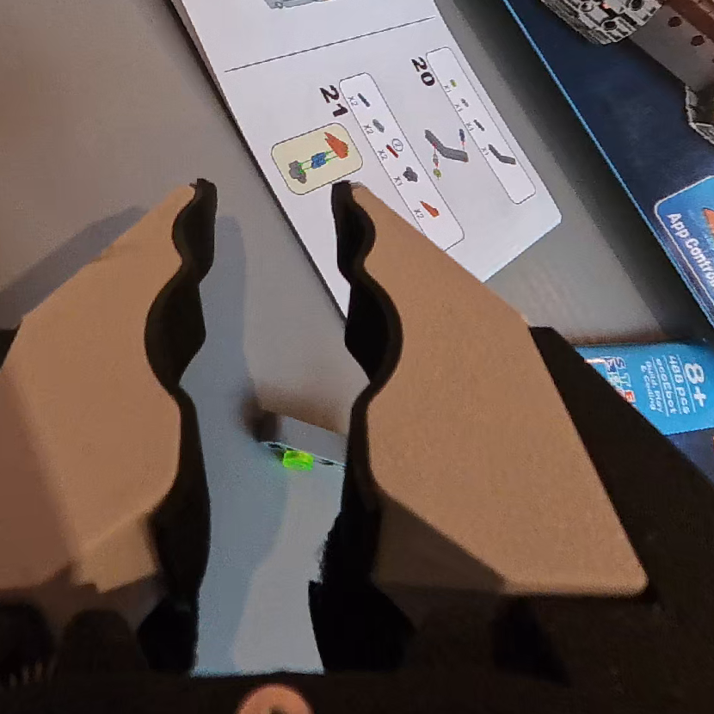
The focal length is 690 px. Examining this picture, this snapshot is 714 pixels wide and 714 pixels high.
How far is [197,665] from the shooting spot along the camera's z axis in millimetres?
168

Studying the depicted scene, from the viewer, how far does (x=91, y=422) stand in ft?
0.261

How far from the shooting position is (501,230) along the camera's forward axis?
267 millimetres

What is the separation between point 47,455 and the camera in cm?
7.6

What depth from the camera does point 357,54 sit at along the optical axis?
0.242 meters

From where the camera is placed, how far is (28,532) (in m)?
0.069

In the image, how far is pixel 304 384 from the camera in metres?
0.202
